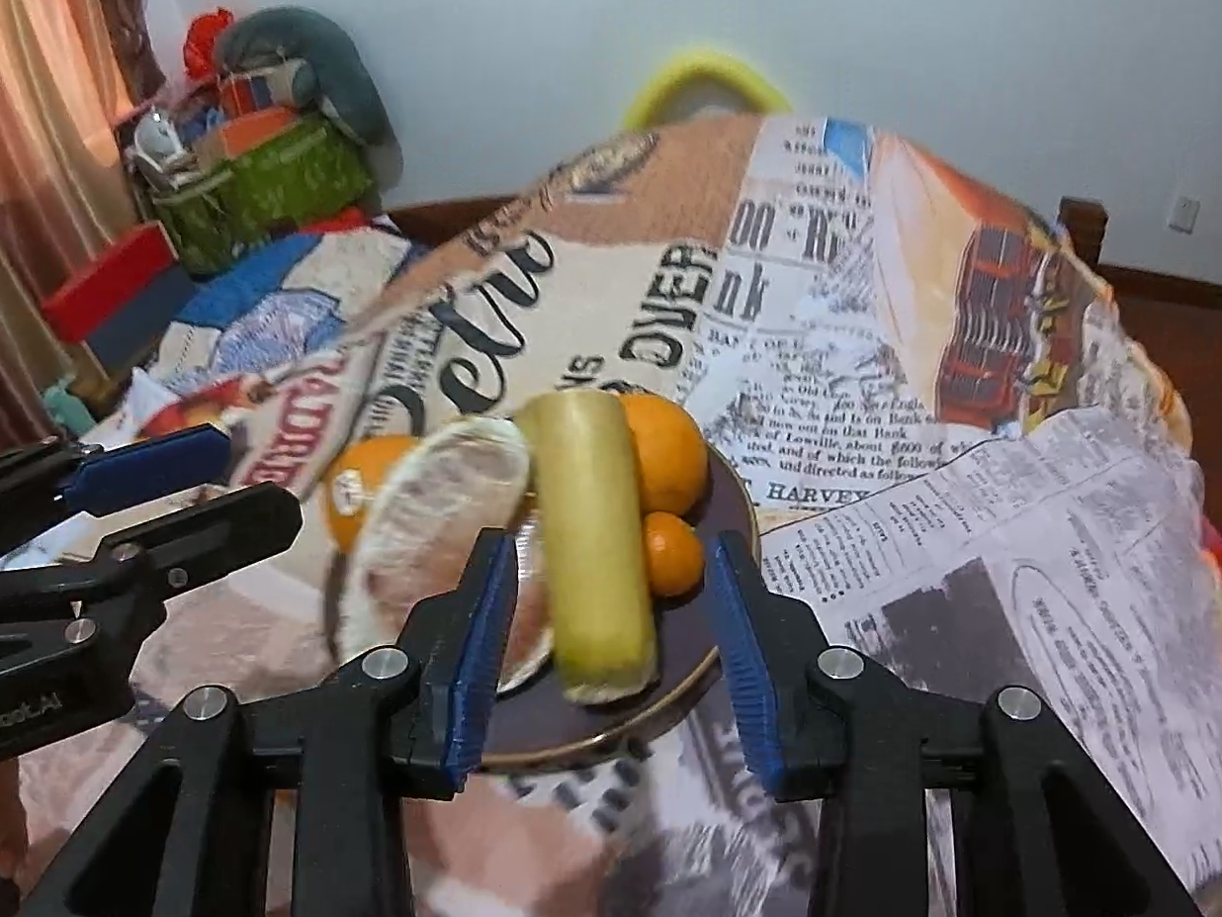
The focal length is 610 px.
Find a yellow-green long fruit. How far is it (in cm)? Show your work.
Pixel: (582, 452)
Edge pixels: (544, 553), (641, 537)
Apparent size = √((641 - 544)² + (553 - 537)²) = 98 px
Real size ≈ 3.5 cm
Depth = focal length · real size / apparent size = 610 · 3.5 / 98 = 21.8 cm
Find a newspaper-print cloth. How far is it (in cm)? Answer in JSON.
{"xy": [851, 310], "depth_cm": 39.3}
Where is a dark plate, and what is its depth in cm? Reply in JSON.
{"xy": [538, 729], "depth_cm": 19.6}
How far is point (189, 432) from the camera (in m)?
0.160
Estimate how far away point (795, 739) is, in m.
0.064
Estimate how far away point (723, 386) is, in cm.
35.9
